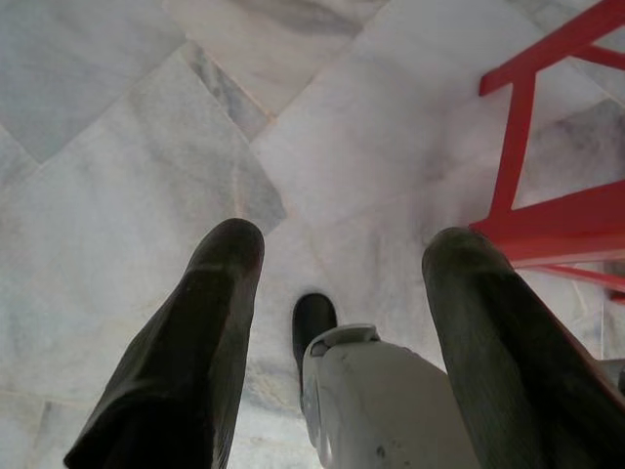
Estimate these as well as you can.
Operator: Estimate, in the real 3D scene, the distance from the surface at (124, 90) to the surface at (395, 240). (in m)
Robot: They're about 0.512m apart.
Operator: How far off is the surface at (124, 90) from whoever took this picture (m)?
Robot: Looks like 0.651m.
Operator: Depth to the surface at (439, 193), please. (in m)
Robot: Its depth is about 0.665m.
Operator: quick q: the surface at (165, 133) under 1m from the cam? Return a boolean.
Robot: true
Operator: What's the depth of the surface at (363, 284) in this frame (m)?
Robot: Depth: 0.649m.
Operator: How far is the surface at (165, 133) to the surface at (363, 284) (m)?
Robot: roughly 0.410m
